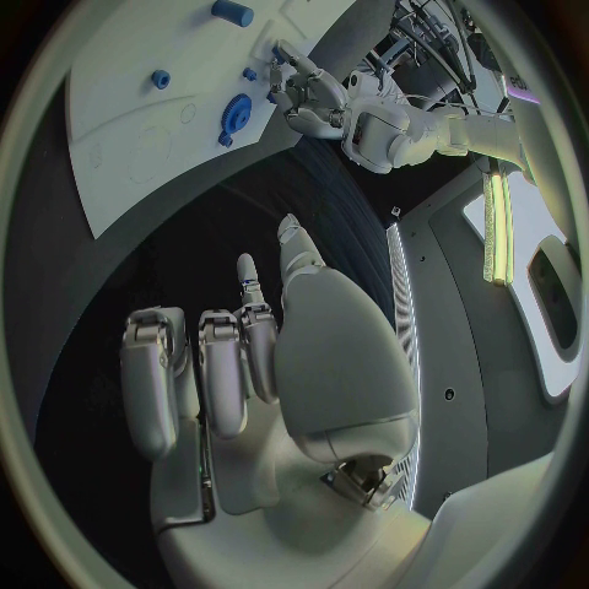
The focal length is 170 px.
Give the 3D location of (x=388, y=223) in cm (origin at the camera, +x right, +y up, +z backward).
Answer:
(185.9, 106.8, -268.9)

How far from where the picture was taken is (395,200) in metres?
2.459

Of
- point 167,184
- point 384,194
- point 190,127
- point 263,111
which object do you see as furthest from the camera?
point 384,194

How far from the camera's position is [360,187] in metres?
2.569

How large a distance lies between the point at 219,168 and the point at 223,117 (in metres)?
0.141

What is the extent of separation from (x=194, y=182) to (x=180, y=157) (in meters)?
0.098

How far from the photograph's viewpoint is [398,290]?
180.7 centimetres

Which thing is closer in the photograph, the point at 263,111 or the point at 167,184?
the point at 167,184

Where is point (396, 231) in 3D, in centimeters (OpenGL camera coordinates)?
(188.5, 89.3, -247.3)

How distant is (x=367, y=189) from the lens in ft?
8.331

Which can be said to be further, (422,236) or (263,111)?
(422,236)

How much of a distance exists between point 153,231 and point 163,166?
11.9 cm

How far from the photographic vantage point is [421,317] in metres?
1.352

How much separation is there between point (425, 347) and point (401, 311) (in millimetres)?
493

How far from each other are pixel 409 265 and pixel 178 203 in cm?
241.4

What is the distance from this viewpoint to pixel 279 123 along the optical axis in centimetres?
38.5

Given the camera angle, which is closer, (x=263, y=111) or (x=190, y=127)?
(x=190, y=127)

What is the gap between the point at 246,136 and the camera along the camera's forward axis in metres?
0.297

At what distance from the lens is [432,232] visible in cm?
174.1

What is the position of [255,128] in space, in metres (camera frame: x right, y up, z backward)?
(-0.077, 0.304, -0.300)

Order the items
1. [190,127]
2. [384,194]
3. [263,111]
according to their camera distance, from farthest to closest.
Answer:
1. [384,194]
2. [263,111]
3. [190,127]

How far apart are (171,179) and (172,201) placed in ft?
0.155

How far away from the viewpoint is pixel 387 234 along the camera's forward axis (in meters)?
2.686
